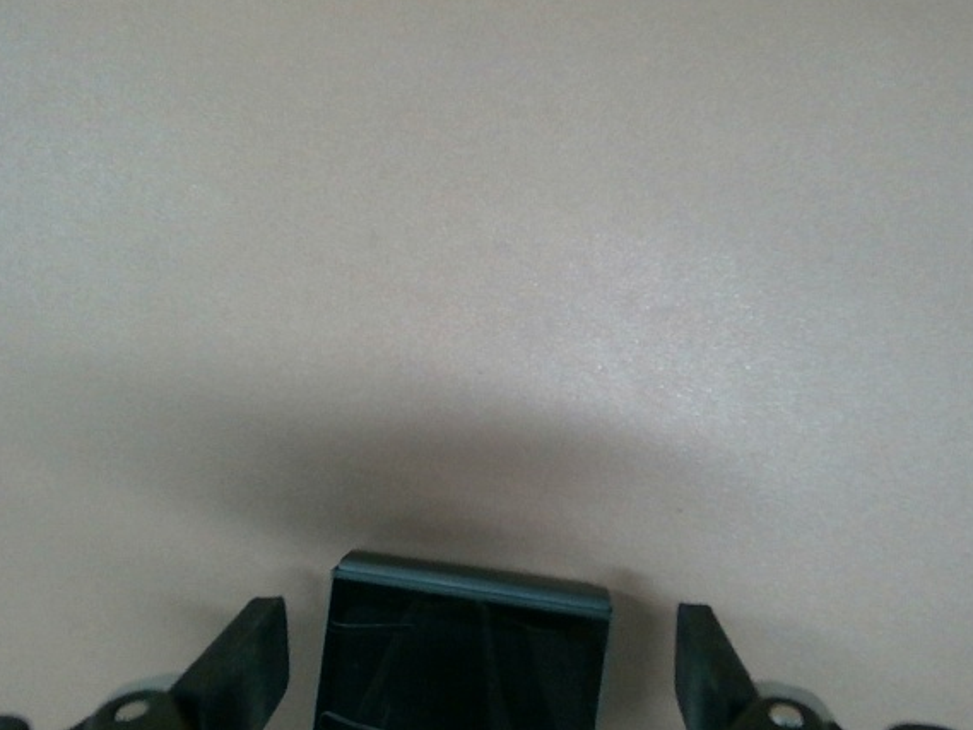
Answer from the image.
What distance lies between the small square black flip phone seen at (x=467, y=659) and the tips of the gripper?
1.3 cm
